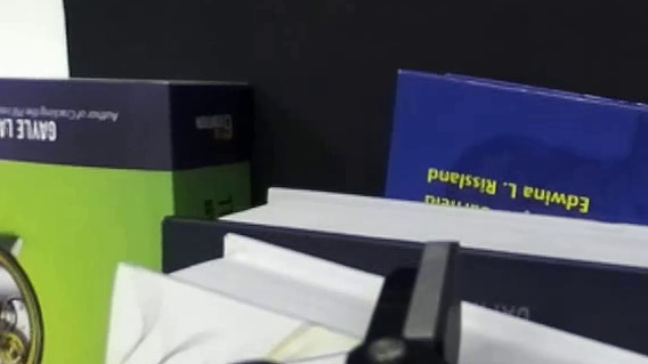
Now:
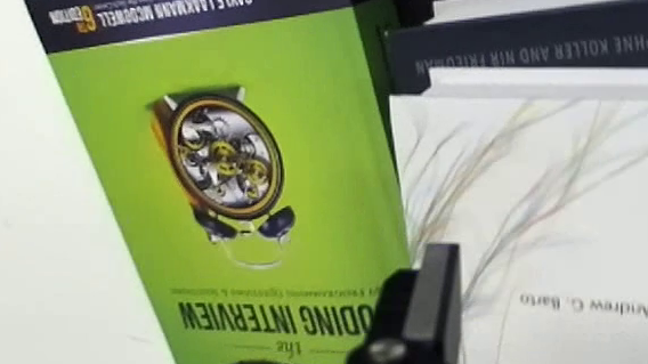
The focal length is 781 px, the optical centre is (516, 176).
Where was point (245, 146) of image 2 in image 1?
[6, 313]
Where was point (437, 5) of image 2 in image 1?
[273, 192]
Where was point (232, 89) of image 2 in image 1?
[8, 238]
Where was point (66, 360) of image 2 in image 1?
out of view
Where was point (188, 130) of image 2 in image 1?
out of view
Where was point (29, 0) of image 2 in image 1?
out of view
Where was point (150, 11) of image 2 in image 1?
out of view
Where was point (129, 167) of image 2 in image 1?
out of view
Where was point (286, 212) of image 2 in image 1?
out of view
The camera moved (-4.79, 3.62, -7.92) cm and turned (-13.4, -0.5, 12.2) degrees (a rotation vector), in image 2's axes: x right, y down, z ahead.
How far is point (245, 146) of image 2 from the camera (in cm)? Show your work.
In image 1: (6, 313)
Lens distortion: small
Corrected for the turn = (6, 313) rotated by (13.4, 0.5, -12.2) degrees = (50, 230)
Shift in x = 50 − 245 = -195 px
Pixels from centre = 50 − 516 = -466 px
Depth = (focal length × move right − pixels from centre × move ahead) ÷ shift = (781 × (-4.79) − (-466) × (-7.92)) ÷ (-195) = (-3740.99 − 3690.72) ÷ (-195) = -7431.71 ÷ (-195) = 38.1 cm
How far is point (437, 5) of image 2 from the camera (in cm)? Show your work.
In image 1: (273, 192)
Lens distortion: small
Corrected for the turn = (273, 192) rotated by (13.4, 0.5, -12.2) degrees = (266, 60)
Shift in x = 266 − 437 = -171 px
Pixels from centre = 266 − 516 = -250 px
Depth = (focal length × move right − pixels from centre × move ahead) ÷ shift = (781 × (-4.79) − (-250) × (-7.92)) ÷ (-171) = (-3740.99 − 1980) ÷ (-171) = -5720.99 ÷ (-171) = 33.5 cm
